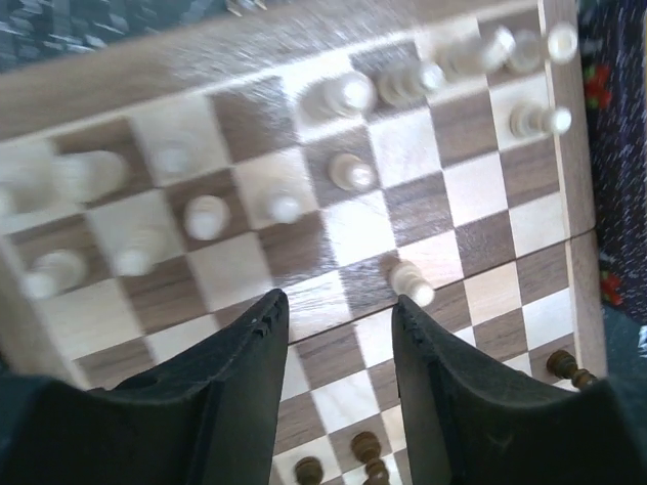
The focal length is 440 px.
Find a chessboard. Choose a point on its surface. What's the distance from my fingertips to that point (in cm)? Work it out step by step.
Where the fingertips would meet: pixel (338, 302), depth ~ 14.9 cm
Chessboard: pixel (472, 202), depth ~ 21.7 cm
Ahead = object depth - fingertip depth = 21.7 - 14.9 = 6.8 cm
Right of the fingertips ~ 6.5 cm
Down from the fingertips ~ -4.1 cm
Total distance = sqrt(ahead**2 + right**2 + down**2) = sqrt(6.8**2 + 6.5**2 + (-4.1)**2) = 10.3 cm
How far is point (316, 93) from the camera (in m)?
0.187
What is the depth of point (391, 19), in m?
0.186
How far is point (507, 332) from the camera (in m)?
0.244
